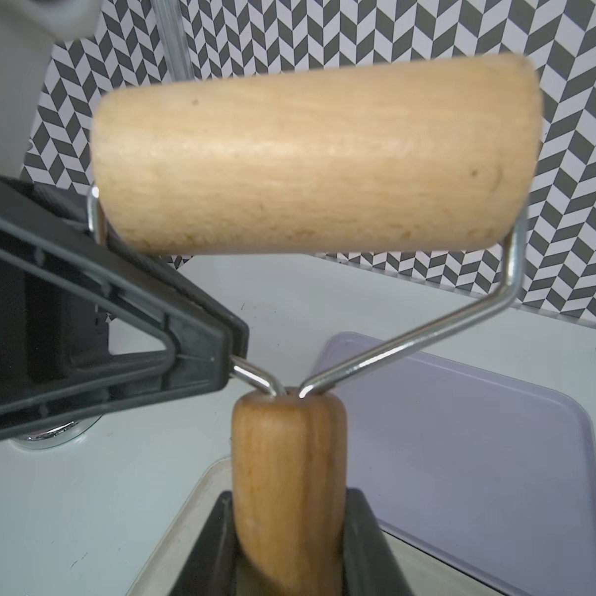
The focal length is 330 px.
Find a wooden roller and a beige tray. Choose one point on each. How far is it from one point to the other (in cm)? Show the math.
Wooden roller: at (389, 156), depth ≈ 6.3 cm
Beige tray: at (435, 578), depth ≈ 29.5 cm
Offset in the image plane ≈ 28.1 cm
Depth offset = 29.5 − 6.3 = 23.2 cm
Straight-line distance = √(offset in the image plane² + depth offset²) = √(28.1² + 23.2²) = 36.4 cm
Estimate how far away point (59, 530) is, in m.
0.36
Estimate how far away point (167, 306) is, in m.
0.08
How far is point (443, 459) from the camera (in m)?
0.37
